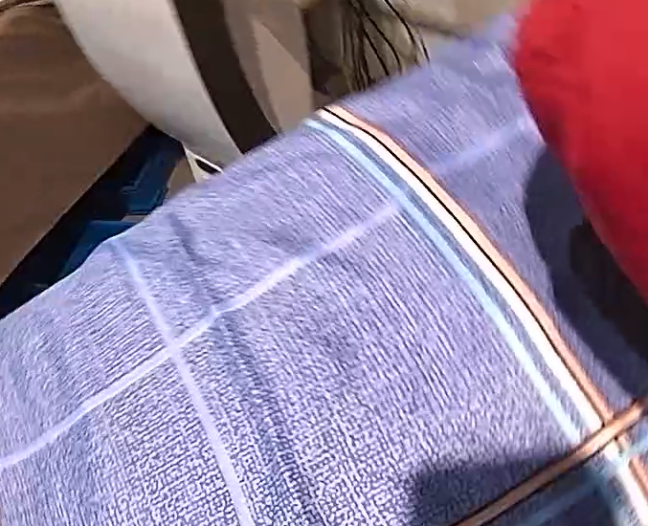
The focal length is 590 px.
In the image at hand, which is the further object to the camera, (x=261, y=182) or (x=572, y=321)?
(x=261, y=182)

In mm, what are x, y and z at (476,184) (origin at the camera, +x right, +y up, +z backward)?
(81, 43, -303)

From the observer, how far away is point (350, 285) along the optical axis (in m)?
0.30

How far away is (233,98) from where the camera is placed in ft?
2.44

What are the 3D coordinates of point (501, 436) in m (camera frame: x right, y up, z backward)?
(0.078, -0.070, -0.237)

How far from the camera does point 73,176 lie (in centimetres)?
112.0

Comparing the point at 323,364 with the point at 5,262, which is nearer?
the point at 323,364

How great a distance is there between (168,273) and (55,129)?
0.87 metres

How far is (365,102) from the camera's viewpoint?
14.09 inches

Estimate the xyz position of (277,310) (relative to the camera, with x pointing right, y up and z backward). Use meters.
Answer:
(-0.024, -0.024, -0.297)

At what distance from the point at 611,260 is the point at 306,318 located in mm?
155

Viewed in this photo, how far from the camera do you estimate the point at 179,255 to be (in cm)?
32.9

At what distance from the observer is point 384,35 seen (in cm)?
108.3

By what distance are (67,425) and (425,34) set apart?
1038 millimetres

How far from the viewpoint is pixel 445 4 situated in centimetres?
105.2

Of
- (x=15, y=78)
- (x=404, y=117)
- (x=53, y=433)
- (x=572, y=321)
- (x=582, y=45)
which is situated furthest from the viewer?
(x=15, y=78)

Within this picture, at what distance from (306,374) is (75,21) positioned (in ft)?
2.58

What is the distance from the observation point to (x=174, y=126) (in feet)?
2.94

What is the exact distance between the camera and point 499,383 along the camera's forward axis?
249 millimetres

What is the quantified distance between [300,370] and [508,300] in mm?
105

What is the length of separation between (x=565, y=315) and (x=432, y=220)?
0.270ft

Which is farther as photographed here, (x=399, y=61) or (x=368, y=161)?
(x=399, y=61)

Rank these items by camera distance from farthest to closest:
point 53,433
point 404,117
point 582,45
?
point 404,117 > point 53,433 > point 582,45
